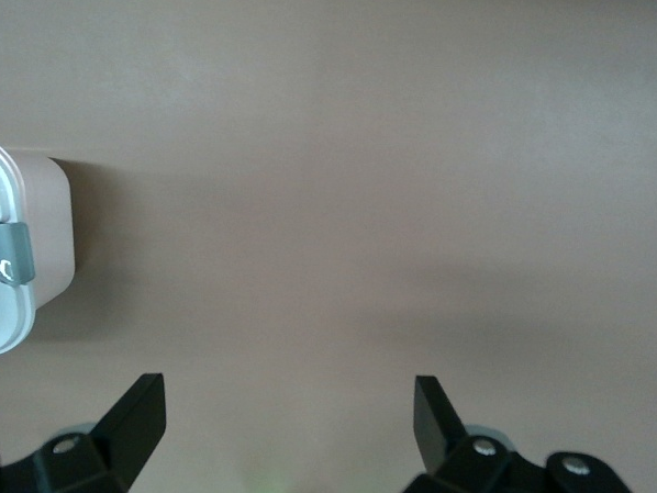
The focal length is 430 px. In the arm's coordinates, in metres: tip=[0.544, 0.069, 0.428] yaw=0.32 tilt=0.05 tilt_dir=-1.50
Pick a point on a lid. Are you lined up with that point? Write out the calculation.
Lid: at (1, 262)
Spot straight below the gripper: (315, 225)
Gap right in the image ≈ -0.320 m
Gap up in the image ≈ -0.012 m
Image right, in the arm's axes = (cos(yaw), sin(yaw)) = (cos(0.32), sin(0.32)) = (0.949, 0.315)
Image up, in the arm's axes = (-sin(yaw), cos(yaw)) = (-0.315, 0.949)
Move = gap right × image right + gap up × image up = -0.320 × (0.949, 0.315) + (-0.012) × (-0.315, 0.949) = (-0.300, -0.112) m
New position = tip + move = (0.544, 0.069) + (-0.300, -0.112) = (0.244, -0.043) m
Distance to move = √((-0.300)² + (-0.112)²) = 0.320 m
Lined up (within 0.02 m)? 0.320 ≥ 0.02, so no
